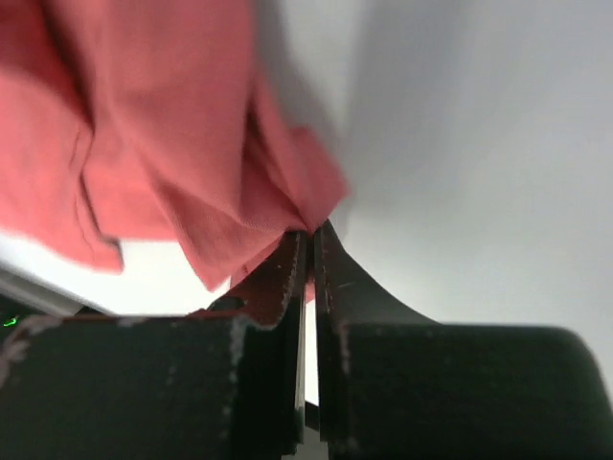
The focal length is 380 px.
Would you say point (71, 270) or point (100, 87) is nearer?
point (100, 87)

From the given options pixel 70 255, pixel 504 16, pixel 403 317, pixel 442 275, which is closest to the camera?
pixel 403 317

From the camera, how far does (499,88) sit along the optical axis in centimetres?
12.5

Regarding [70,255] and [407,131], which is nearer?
[407,131]

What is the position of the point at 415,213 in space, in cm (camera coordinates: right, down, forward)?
(4.6, -0.3, 15.6)

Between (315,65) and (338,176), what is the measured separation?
0.043 meters

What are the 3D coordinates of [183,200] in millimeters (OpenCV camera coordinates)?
(-54, -9, 164)

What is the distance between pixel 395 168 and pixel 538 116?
0.173 feet

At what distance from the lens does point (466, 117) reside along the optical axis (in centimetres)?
13.3

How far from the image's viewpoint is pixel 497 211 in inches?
5.66

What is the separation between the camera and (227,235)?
6.50 inches

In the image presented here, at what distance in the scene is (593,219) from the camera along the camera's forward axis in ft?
0.437

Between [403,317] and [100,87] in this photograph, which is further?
[100,87]

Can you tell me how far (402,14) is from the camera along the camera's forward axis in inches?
4.92

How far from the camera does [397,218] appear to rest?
0.160 metres

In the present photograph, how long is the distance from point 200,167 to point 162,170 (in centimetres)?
2.1

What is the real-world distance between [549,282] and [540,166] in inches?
2.02

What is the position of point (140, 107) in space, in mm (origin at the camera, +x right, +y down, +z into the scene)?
(-64, -44, 143)

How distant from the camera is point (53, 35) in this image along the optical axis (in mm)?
150

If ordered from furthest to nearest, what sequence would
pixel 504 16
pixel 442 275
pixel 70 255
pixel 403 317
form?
pixel 70 255
pixel 442 275
pixel 504 16
pixel 403 317

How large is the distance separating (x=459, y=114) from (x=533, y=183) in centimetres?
3.8

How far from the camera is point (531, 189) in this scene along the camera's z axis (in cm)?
13.6

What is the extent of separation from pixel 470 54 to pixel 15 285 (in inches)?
14.10
